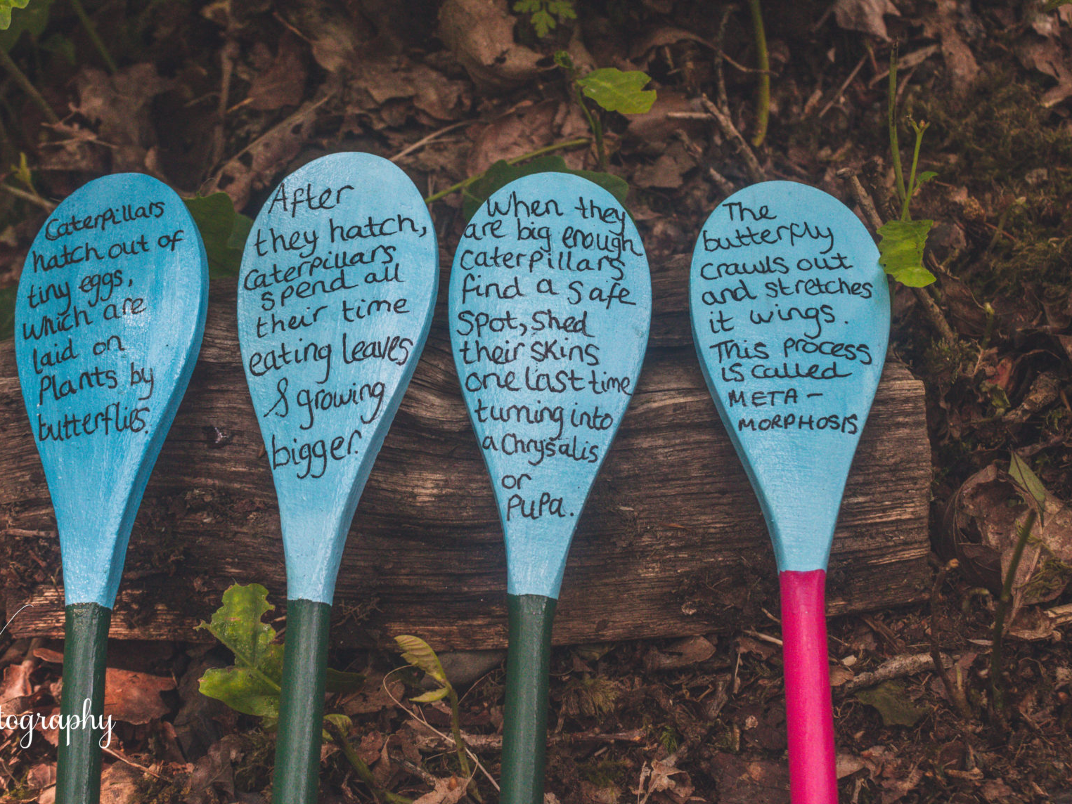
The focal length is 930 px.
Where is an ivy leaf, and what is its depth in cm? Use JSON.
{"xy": [527, 169], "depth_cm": 27.7}
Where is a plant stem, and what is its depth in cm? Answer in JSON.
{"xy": [1004, 616], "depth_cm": 23.1}
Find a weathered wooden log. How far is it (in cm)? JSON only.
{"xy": [446, 507], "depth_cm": 24.5}
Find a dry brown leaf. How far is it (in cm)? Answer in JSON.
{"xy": [864, 1], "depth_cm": 31.1}
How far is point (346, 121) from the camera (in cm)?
31.6
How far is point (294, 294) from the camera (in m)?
0.250
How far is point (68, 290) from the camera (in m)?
0.257
